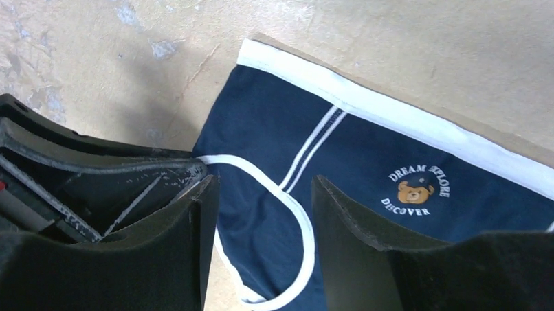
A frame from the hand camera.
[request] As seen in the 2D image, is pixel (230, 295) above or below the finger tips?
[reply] below
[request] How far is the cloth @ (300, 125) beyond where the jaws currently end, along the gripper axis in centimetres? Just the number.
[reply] 5.0
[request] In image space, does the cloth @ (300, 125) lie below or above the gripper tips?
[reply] above
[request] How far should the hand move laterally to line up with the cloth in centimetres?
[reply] right: 2.2
